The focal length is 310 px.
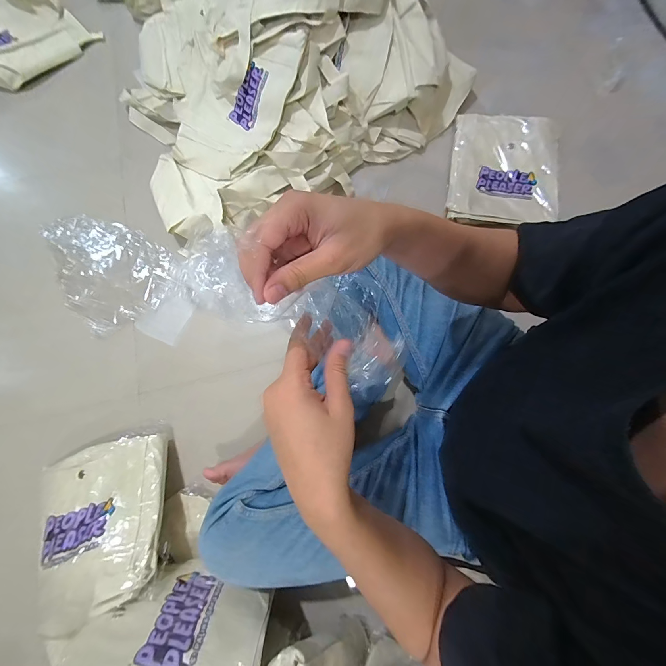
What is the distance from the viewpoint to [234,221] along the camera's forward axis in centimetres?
68.8

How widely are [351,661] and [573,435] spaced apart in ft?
1.558

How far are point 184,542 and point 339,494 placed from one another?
483mm

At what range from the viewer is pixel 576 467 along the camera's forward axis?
0.754 ft

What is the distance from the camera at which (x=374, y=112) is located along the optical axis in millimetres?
718

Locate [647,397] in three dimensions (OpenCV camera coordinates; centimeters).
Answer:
(20.1, 4.1, 20.0)

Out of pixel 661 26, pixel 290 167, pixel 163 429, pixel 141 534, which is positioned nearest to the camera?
pixel 141 534

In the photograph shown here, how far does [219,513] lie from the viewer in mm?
413

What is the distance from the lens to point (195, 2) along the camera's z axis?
2.705ft

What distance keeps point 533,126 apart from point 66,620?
1286 mm

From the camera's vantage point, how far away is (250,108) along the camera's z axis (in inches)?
28.46

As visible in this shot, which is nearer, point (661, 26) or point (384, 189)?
point (384, 189)

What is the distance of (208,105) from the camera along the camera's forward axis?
75.3 cm

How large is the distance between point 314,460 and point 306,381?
5.6 cm

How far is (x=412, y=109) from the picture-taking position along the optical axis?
0.716 m

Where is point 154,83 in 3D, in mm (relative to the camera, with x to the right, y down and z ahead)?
(-479, -670, 843)

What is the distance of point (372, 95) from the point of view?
0.703m

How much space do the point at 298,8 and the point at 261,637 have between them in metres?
1.101

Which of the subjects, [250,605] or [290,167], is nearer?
[250,605]

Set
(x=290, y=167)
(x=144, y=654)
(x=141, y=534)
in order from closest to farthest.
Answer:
1. (x=144, y=654)
2. (x=141, y=534)
3. (x=290, y=167)

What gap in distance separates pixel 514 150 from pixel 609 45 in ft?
1.611

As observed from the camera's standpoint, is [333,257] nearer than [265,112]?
Yes

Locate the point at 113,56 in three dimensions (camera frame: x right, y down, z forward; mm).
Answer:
(-618, -778, 884)
